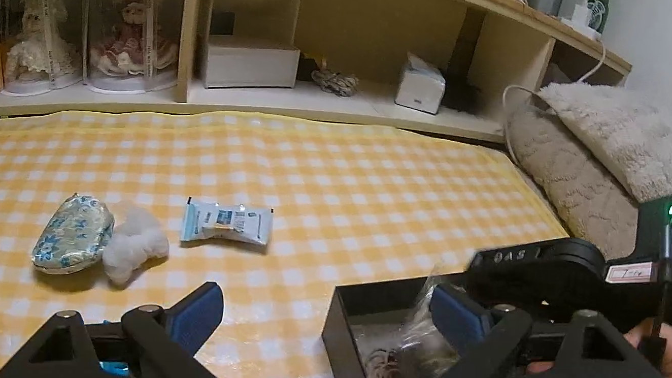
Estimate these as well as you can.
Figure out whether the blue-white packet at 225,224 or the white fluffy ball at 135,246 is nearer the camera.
The white fluffy ball.
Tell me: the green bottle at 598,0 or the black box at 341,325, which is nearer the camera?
The black box.
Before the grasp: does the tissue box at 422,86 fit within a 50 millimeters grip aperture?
No.
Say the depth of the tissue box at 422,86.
Roughly 726 millimeters.
